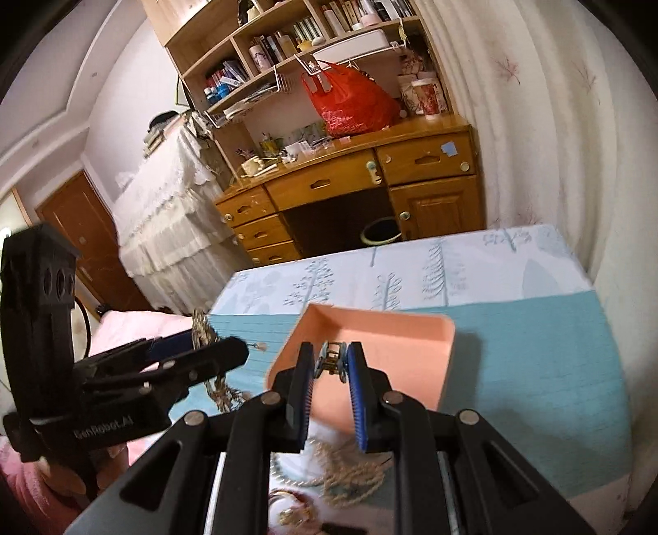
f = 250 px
[request] please estimate depth for the small metal charm at pixel (330, 359)
Use centimeters. Tell me briefly.
[reply] 12.6 centimetres or so.
[request] Do you think the pink tray at pixel (415, 333) or point (155, 310) is closer to the camera? Tell me briefly.
[reply] That's the pink tray at pixel (415, 333).
[request] How far is the pink tray at pixel (415, 333) to the small metal charm at pixel (330, 359), in centimeters? Tell me briefly.
[reply] About 16.0 centimetres apart.
